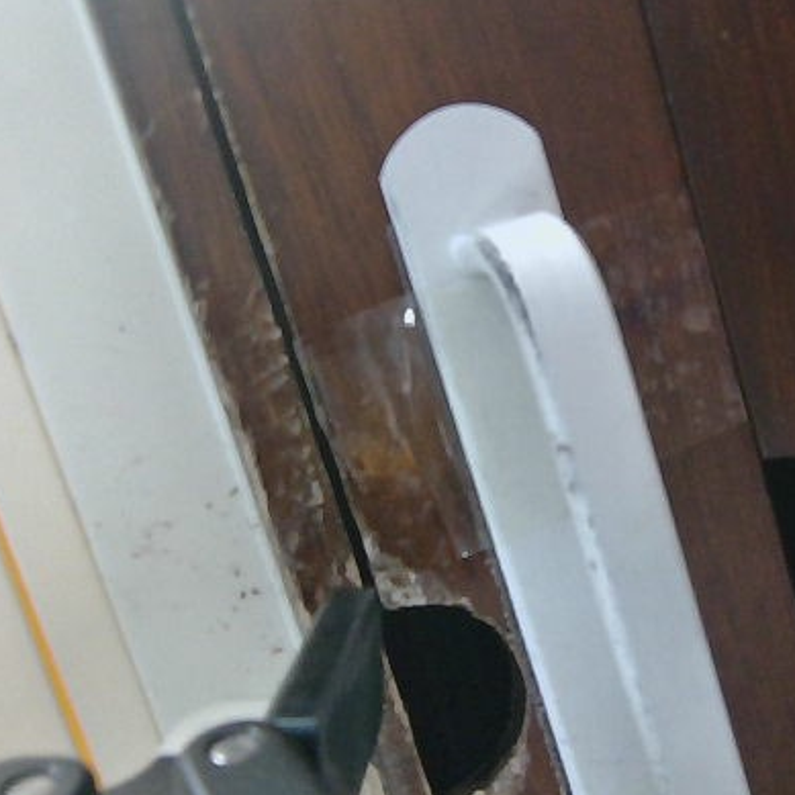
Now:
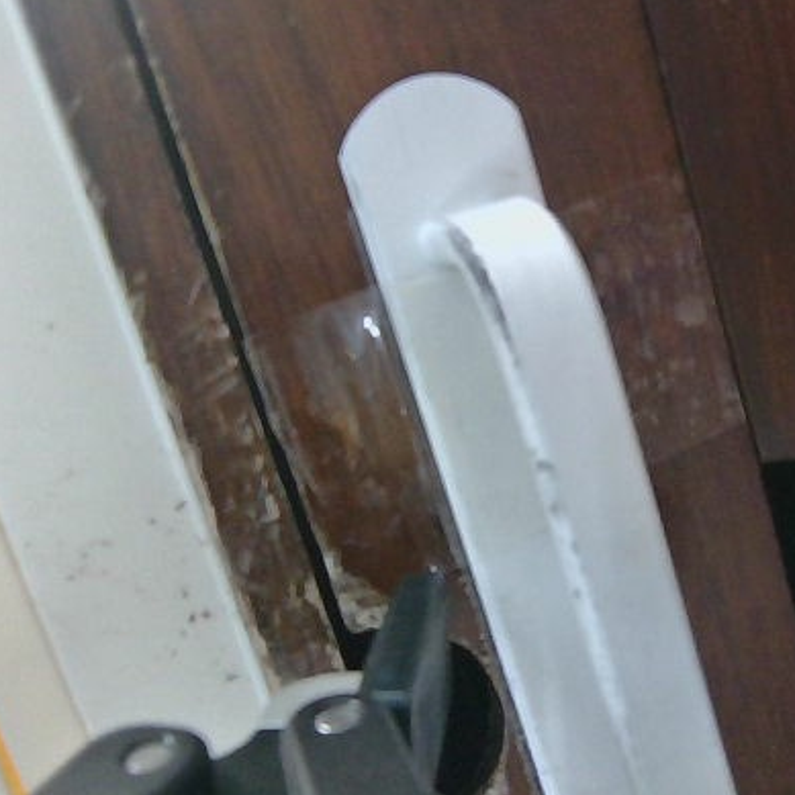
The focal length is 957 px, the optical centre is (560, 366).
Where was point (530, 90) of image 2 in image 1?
[550, 118]
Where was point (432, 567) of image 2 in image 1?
[461, 548]
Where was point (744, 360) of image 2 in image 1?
[746, 364]
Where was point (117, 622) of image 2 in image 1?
[176, 597]
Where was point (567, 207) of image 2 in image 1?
[583, 222]
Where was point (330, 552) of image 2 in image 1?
[368, 534]
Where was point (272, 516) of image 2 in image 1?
[317, 500]
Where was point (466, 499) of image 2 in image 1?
[492, 487]
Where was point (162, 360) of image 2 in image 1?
[221, 359]
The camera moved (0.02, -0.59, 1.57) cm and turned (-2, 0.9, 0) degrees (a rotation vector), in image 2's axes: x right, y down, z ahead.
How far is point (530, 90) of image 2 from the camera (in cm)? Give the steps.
Same point in image 1: (550, 118)
Lens distortion: small
Corrected for the turn = (550, 118) rotated by (2, -0.9, 0) degrees = (535, 82)
Shift in y = 82 - 90 = -8 px, too small to triangulate
Depth by eye ≈ 15.6 cm
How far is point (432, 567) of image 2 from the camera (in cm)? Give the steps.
Same point in image 1: (461, 548)
Lens distortion: small
Corrected for the turn = (461, 548) rotated by (2, -0.9, 0) degrees = (446, 514)
Shift in y = 514 - 567 = -53 px
Pixels from centre = 514 - 366 = 148 px
Depth = (focal length * move down - pixels from centre * move ahead) / shift = (957 * (-0.59) - 148 * 1.57) / (-53) = (-564.63 - 232.36) / (-53) = -796.99 / (-53) = 15.0 cm
